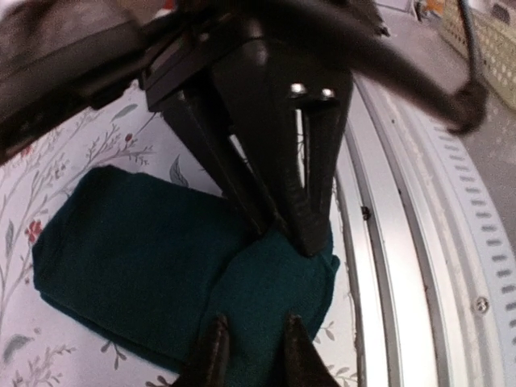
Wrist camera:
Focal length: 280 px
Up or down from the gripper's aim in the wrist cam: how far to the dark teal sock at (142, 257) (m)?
Up: 0.007 meters.
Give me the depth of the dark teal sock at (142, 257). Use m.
0.119 meters.
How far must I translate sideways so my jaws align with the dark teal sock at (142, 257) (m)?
Left: 0.053 meters.
